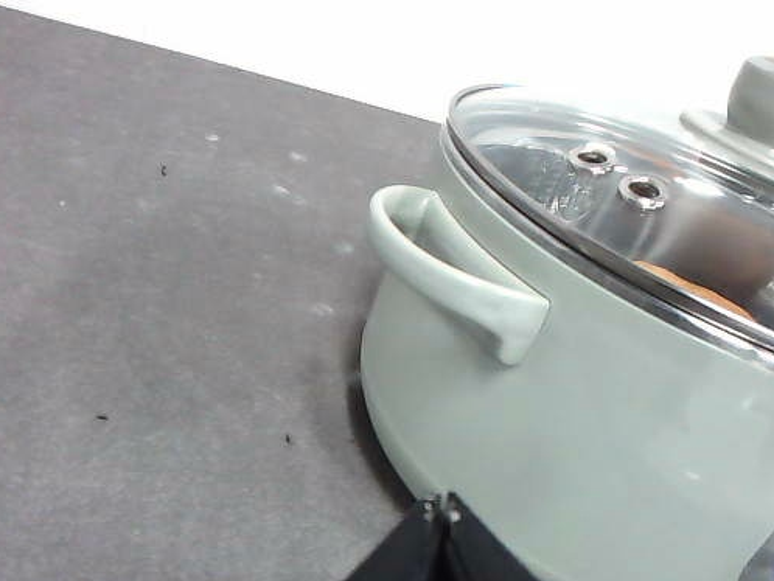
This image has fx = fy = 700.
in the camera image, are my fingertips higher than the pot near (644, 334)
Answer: Nope.
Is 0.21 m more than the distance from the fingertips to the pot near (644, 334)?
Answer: Yep.
